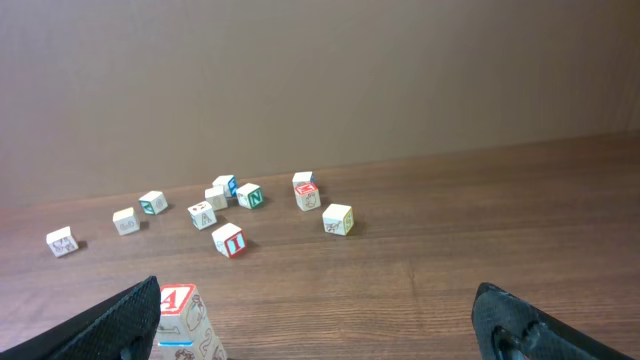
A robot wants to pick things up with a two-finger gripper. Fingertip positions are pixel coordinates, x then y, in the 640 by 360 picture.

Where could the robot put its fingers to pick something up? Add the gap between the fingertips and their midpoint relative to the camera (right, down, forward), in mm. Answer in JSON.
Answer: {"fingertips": [[292, 206], [324, 197]], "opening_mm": 53, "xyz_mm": [-13, 35, 516]}

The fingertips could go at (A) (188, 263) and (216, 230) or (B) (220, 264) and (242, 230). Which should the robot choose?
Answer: B

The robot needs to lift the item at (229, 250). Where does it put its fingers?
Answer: [[214, 258], [249, 235]]

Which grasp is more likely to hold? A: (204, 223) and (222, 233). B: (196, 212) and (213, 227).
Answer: B

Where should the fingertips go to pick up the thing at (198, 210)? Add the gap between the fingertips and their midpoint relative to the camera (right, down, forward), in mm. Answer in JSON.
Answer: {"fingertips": [[188, 227], [219, 212]], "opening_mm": 53, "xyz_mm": [-179, 65, 514]}

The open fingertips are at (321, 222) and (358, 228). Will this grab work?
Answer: Yes

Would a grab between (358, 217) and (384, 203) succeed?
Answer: No

